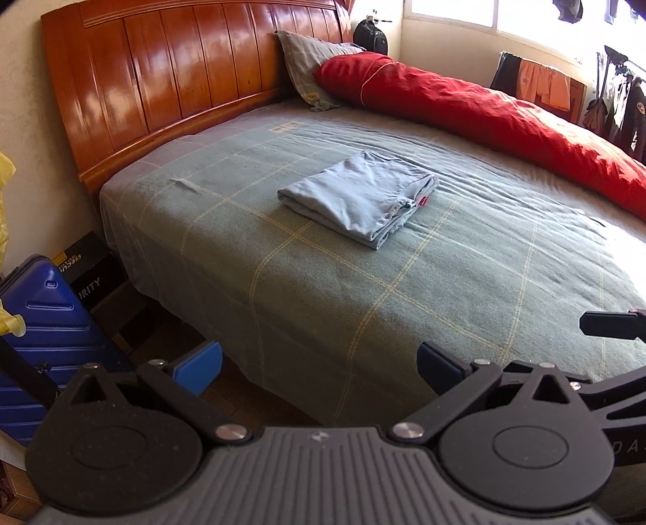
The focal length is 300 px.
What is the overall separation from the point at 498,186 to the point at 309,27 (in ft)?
3.773

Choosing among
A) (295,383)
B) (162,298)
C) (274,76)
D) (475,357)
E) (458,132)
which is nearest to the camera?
(475,357)

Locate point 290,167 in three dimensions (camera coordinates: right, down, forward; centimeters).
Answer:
(-5.9, -21.4, 58.3)

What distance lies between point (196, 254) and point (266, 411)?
1.699 ft

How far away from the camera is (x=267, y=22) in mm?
872

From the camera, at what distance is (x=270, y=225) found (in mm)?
437

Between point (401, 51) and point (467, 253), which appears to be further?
point (401, 51)

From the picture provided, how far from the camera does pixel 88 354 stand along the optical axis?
0.449 metres

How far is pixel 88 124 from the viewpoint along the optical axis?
0.538 meters

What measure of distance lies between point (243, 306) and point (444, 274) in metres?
0.274

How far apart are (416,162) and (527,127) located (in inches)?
18.30

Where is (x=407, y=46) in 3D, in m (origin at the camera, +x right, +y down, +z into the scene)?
(0.781, -2.006, 2.025)

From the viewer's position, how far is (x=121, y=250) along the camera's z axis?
2.111ft

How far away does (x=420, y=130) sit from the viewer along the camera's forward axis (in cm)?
83.9

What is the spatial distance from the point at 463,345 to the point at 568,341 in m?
0.172

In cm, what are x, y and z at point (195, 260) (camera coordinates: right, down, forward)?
(-19.1, -2.0, 44.0)

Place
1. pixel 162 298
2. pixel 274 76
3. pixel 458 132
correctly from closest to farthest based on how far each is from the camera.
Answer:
pixel 162 298, pixel 458 132, pixel 274 76

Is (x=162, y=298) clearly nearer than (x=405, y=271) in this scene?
No

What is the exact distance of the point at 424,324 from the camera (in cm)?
31.4

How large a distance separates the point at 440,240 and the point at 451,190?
0.194 metres

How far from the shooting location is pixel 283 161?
0.610m

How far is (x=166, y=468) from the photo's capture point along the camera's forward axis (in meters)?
0.045

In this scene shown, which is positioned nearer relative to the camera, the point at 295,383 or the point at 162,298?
the point at 295,383
